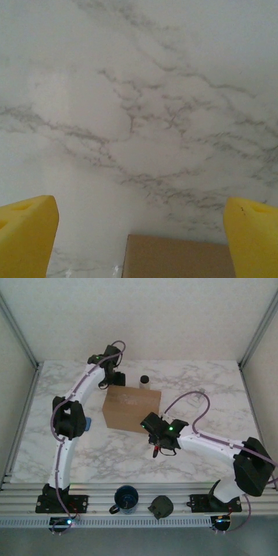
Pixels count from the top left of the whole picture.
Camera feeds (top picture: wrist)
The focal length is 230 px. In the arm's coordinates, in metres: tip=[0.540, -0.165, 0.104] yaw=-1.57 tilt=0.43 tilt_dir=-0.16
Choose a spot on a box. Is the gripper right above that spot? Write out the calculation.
Box: pixel (177, 257)
Spot straight below the gripper: (133, 165)
Gap right in the image ≈ 0.032 m
Gap up in the image ≈ -0.064 m
Image right, in the arm's axes = (cos(yaw), sin(yaw)) = (cos(-1.57), sin(-1.57)) = (0.001, -1.000)
Image up, in the arm's axes = (-sin(yaw), cos(yaw)) = (1.000, 0.001)
Move = gap right × image right + gap up × image up = 0.032 × (0.001, -1.000) + (-0.064) × (1.000, 0.001) = (-0.064, -0.032) m
New position = tip + move = (0.540, -0.165) + (-0.064, -0.032) = (0.476, -0.197) m
Length of the move = √((-0.064)² + (-0.032)²) = 0.072 m
Lined up (within 0.02 m)? 0.072 ≥ 0.02, so no
